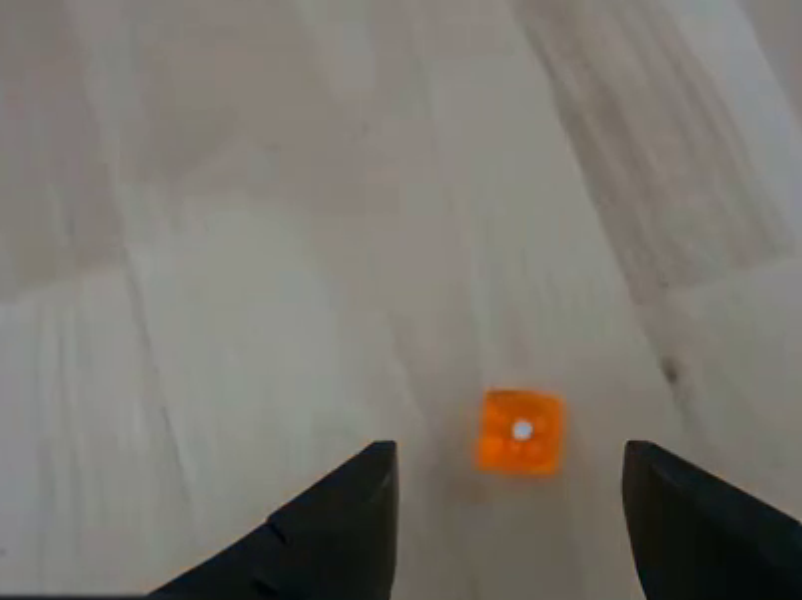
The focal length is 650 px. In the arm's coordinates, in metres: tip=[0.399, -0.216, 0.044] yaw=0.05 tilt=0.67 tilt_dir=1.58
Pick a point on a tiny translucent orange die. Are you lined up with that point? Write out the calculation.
Tiny translucent orange die: pixel (521, 431)
Spot straight below the gripper: (488, 492)
Error right in the image ~ 0.007 m
Error up in the image ~ 0.012 m
Image right, in the arm's axes = (cos(yaw), sin(yaw)) = (cos(0.05), sin(0.05)) = (0.999, 0.050)
Image up, in the arm's axes = (-sin(yaw), cos(yaw)) = (-0.050, 0.999)
Move = error right * image right + error up * image up = 0.007 * (0.999, 0.050) + 0.012 * (-0.050, 0.999) = (0.006, 0.012) m
Goal = tip + move = (0.399, -0.216) + (0.006, 0.012) = (0.405, -0.204) m
Distance to move = sqrt(0.006**2 + 0.012**2) = 0.013 m
Lined up (within 0.02 m)? 0.013 < 0.02, so yes
